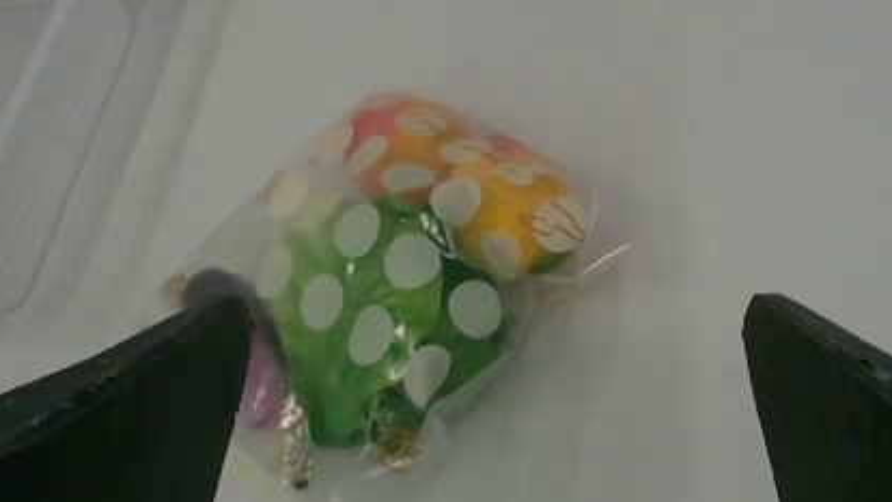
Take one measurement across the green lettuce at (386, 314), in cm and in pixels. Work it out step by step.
Real size ≈ 11.8 cm
Opposite edges: (286, 350), (489, 278)
Size in the image = √((489 - 286)² + (350 - 278)²) = 215 px
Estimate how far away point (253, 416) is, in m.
0.45
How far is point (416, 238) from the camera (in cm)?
43.0
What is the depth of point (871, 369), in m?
0.11
